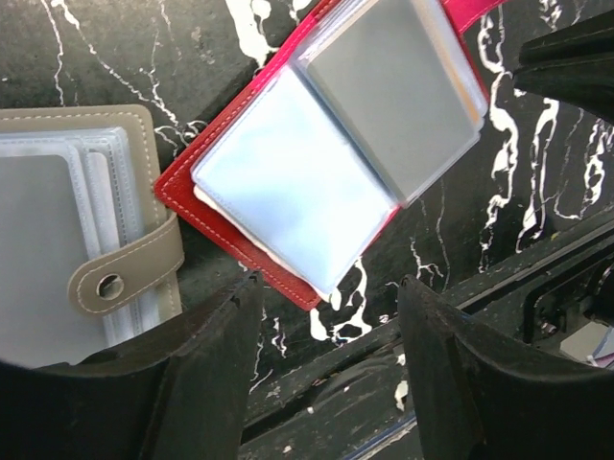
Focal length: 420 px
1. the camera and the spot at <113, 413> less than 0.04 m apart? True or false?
false
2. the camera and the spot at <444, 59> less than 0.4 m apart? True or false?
true
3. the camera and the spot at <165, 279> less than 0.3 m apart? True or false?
true
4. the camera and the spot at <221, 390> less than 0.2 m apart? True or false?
true
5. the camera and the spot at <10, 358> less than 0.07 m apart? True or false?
false
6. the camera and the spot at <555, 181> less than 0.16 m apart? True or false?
false
